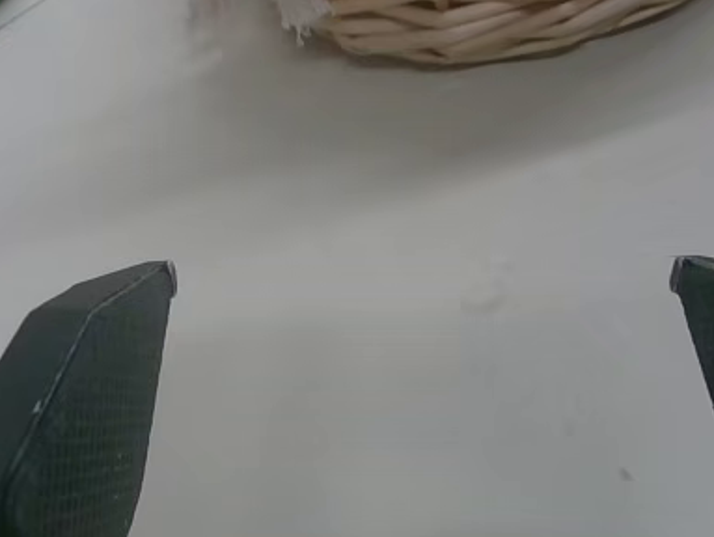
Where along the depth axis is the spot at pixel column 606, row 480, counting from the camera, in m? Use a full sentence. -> The camera is separated from the spot at pixel column 606, row 480 by 0.133 m.
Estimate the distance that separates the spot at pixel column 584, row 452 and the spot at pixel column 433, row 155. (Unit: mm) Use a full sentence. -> From the spot at pixel column 584, row 452 to the spot at pixel column 433, row 155 it is 100 mm.
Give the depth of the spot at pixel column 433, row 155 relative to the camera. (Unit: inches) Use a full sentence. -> The estimated depth of the spot at pixel column 433, row 155 from the camera is 8.3 in.
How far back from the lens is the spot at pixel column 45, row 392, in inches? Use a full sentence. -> Measured from the camera, the spot at pixel column 45, row 392 is 2.5 in away.
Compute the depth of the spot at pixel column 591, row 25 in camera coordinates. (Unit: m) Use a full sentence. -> Along the camera's viewing axis, the spot at pixel column 591, row 25 is 0.207 m out.
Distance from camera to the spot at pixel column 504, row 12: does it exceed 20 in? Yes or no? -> No
